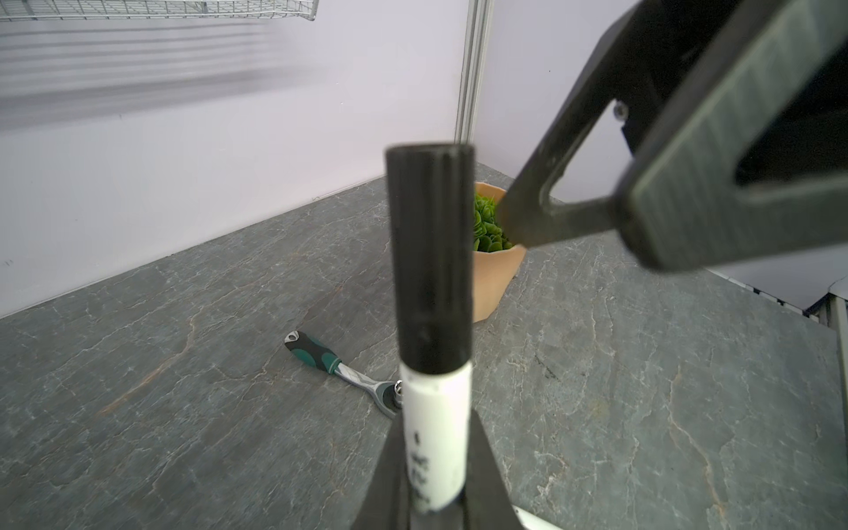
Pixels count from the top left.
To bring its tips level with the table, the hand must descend 193 mm.
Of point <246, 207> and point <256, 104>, point <256, 104> is higher.
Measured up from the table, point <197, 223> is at 18 mm.
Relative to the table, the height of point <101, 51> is 221 mm.
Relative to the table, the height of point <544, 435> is 0 mm.
